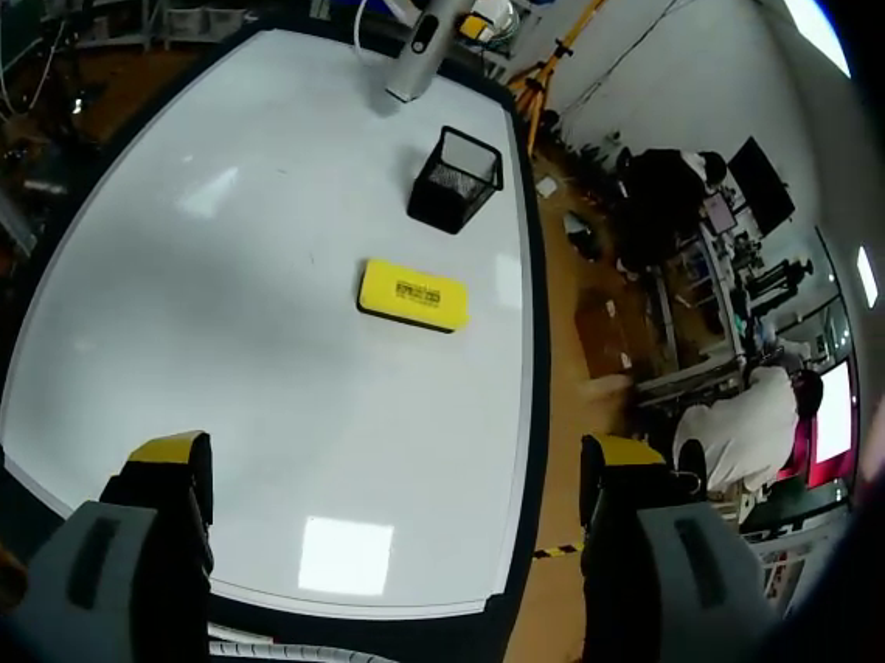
### From this photo, how wide is the yellow eraser, in mm? Return JSON.
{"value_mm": 52}

### I'm curious how long the yellow eraser is. I need it in mm. Return JSON.
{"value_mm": 109}

### what depth is the yellow eraser at
I need it in mm. Return JSON.
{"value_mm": 316}

